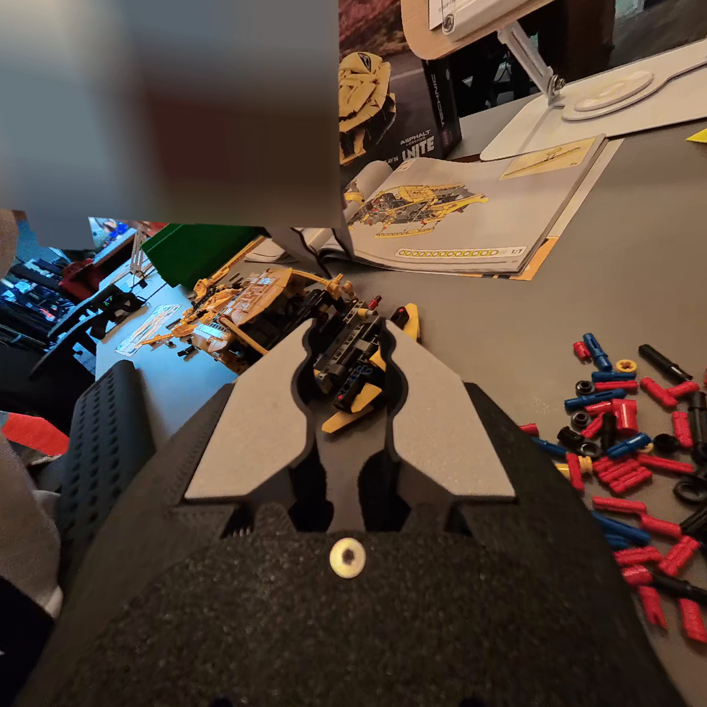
How much farther from the viewer is the instruction booklet at column 478, row 214 than the surface at column 253, row 448?
about 224 mm
How much farther from the viewer is the surface at column 517, row 471 than the surface at column 479, row 585?
about 21 mm
How much farther from the viewer is the surface at column 114, row 406 than the surface at column 461, row 39?
about 76 mm
